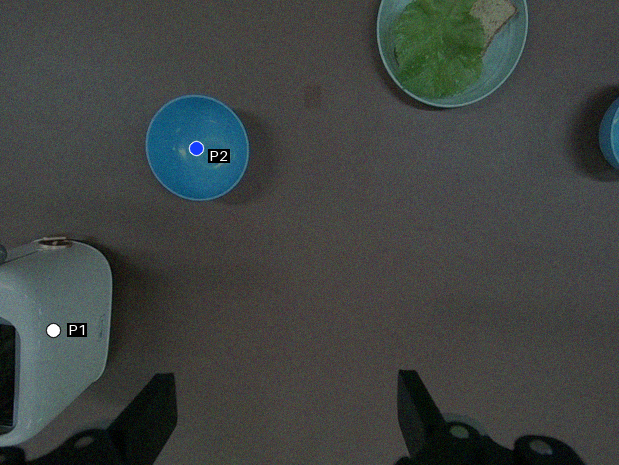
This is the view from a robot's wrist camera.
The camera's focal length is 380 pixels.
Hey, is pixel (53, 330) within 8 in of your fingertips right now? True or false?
false
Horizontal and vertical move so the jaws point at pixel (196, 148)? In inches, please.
left 6.0 in, up 6.0 in
